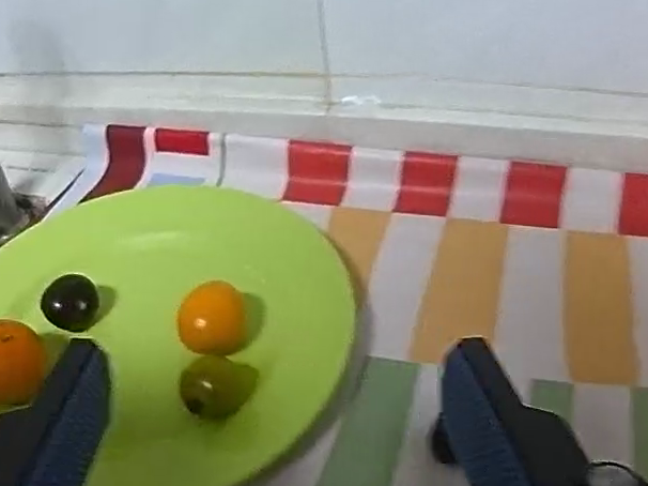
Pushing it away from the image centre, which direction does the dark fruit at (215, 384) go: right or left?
left
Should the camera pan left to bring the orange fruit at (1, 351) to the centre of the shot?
yes
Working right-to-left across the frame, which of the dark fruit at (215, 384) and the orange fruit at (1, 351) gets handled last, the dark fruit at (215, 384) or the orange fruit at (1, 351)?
the orange fruit
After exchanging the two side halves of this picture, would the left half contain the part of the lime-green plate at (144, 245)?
no
